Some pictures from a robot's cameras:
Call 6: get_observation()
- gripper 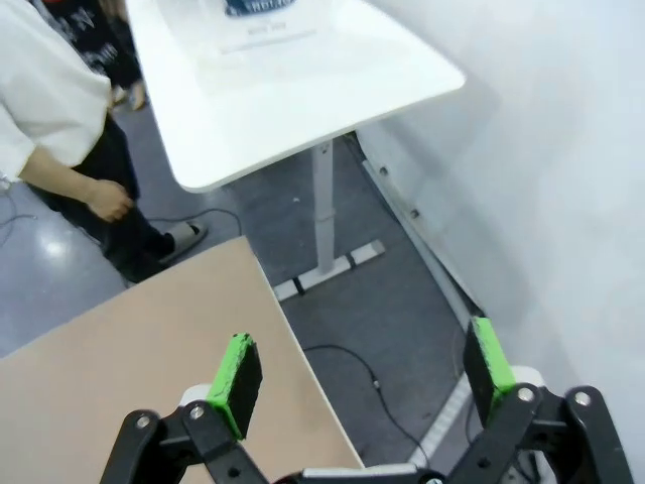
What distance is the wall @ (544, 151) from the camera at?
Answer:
around 26.6in
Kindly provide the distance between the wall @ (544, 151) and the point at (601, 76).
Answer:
around 9.3in
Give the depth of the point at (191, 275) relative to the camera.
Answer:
around 17.0in
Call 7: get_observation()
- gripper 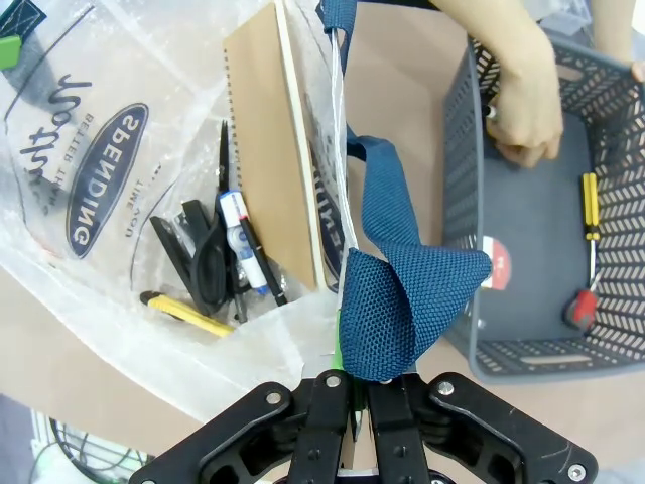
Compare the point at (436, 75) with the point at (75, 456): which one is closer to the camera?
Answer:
the point at (436, 75)
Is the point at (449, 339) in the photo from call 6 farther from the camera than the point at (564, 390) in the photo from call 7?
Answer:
yes
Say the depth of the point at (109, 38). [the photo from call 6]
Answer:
around 55.4in
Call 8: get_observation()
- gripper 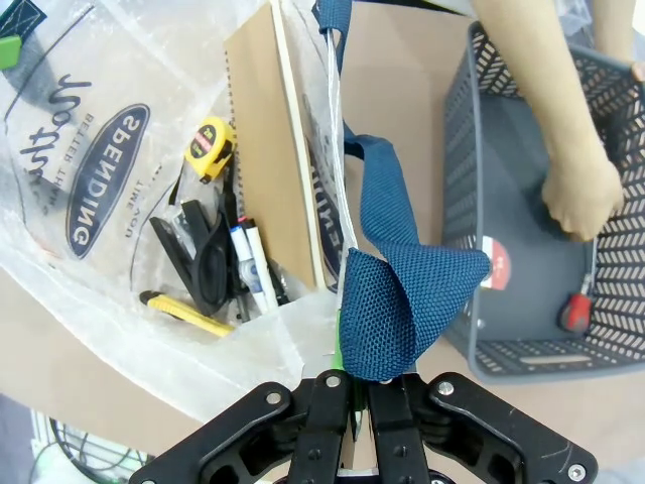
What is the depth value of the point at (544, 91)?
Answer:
around 9.5in
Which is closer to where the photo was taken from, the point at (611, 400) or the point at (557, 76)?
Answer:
the point at (557, 76)
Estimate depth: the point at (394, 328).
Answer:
around 4.4in
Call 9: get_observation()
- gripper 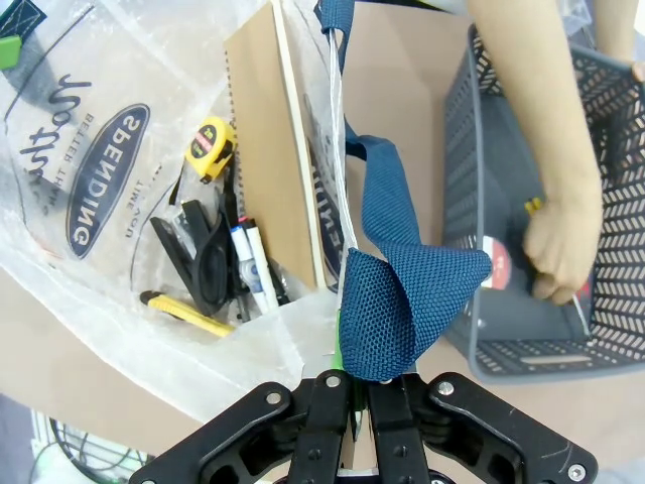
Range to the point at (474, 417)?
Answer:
around 3.4in
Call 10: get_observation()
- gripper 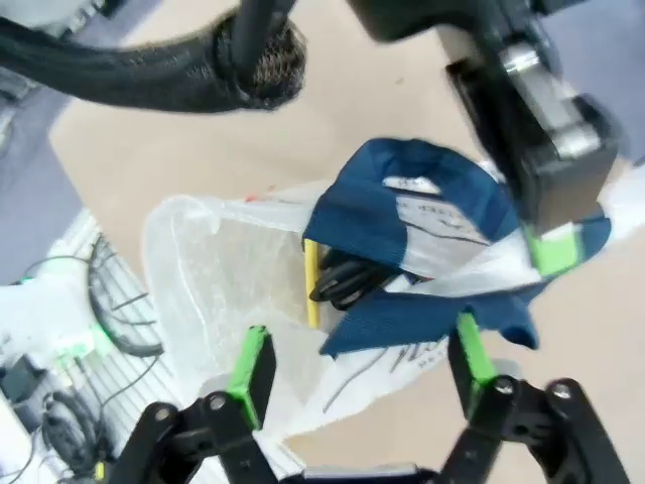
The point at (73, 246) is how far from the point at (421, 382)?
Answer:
around 49.0in
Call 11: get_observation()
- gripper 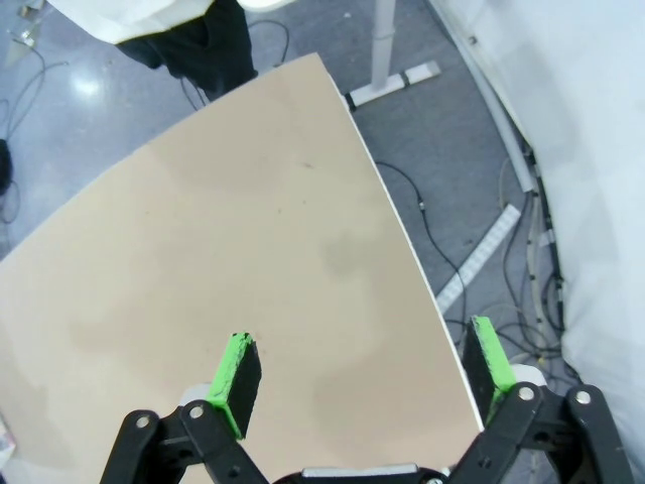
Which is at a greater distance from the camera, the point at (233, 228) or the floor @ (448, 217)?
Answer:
the floor @ (448, 217)
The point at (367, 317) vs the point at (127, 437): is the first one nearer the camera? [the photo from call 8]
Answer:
yes
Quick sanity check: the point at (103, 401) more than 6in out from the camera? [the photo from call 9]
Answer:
yes
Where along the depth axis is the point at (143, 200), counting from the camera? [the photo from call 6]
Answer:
around 64.4in
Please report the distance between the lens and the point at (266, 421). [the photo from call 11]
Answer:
around 16.3in
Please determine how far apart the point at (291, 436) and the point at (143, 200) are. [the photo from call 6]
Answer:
around 63.6in
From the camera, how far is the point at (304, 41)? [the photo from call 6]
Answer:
around 27.7in
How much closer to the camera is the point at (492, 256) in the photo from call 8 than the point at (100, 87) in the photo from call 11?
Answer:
43.5in
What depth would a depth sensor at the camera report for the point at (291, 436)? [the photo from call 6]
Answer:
around 13.6in
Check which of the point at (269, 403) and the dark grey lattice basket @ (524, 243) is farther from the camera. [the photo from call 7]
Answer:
the dark grey lattice basket @ (524, 243)
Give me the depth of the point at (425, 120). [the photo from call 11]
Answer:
around 52.8in
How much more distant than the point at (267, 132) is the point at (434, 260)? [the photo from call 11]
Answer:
around 36.2in
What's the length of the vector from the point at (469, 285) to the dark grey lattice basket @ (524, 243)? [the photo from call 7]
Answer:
around 12.3in
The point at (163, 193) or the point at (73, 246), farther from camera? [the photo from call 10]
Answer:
the point at (73, 246)
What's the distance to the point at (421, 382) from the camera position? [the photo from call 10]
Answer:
around 15.5in
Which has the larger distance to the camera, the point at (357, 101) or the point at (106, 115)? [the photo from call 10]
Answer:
the point at (106, 115)
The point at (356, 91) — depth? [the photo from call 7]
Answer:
around 15.3in
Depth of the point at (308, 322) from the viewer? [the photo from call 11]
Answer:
around 16.2in
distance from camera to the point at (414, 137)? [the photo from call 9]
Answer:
around 15.1in
